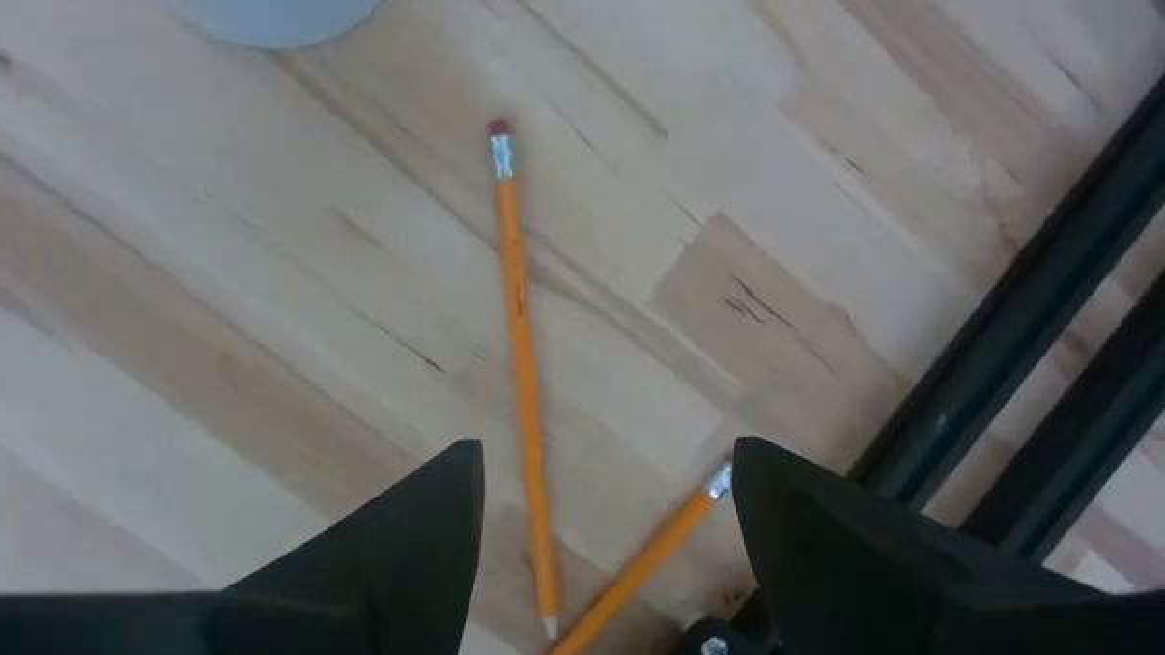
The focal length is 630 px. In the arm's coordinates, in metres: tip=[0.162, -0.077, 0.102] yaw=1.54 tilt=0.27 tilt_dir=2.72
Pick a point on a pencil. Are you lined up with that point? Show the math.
Pencil: pixel (497, 128)
Spot straight below the gripper: (545, 365)
Error right in the image ~ -0.017 m
Error up in the image ~ 0.085 m
Image right, in the arm's axes = (cos(yaw), sin(yaw)) = (cos(1.54), sin(1.54)) = (0.031, 1.000)
Image up, in the arm's axes = (-sin(yaw), cos(yaw)) = (-1.000, 0.031)
Move = error right * image right + error up * image up = -0.017 * (0.031, 1.000) + 0.085 * (-1.000, 0.031) = (-0.086, -0.014) m
New position = tip + move = (0.162, -0.077) + (-0.086, -0.014) = (0.076, -0.091) m
Length of the move = sqrt((-0.086)**2 + (-0.014)**2) = 0.087 m
Lined up (within 0.02 m)? 0.087 >= 0.02, so no
